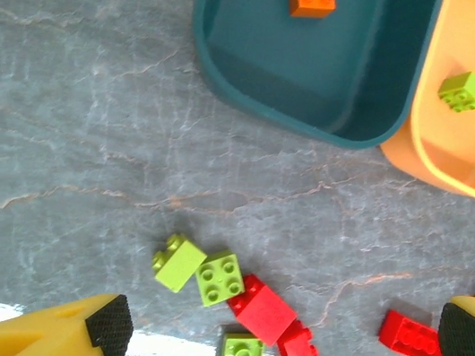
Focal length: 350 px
> What camera-frame translation would place the lime brick at (174, 265) exactly where the teal container at (333, 78) is (left/right, up/down, forward/back)? (Unit: centimetres) Positive means right and down and forward.
(11.7, -14.6, 7.1)
> Is the lime brick at (174, 265) narrow enough for the robot's fingers, which open to 5 centimetres? Return a boolean.
True
